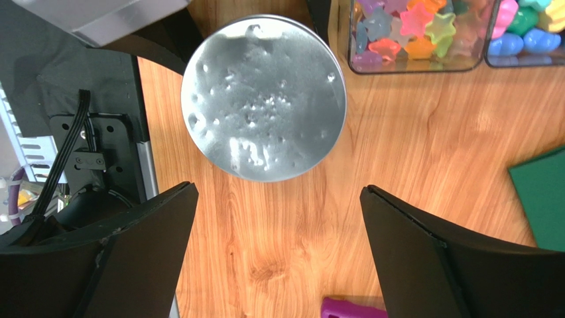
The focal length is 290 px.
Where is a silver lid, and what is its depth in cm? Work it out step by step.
Location: (263, 99)
Endpoints: (219, 29), (309, 168)
Size in the image = sqrt((309 - 219)^2 + (168 - 29)^2) = 166 px
Real size ≈ 8.2 cm
Depth = focal length * real size / size in the image = 290 * 8.2 / 166 = 14.3 cm
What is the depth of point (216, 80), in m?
0.140
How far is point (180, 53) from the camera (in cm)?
17.9
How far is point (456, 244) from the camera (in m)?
0.071
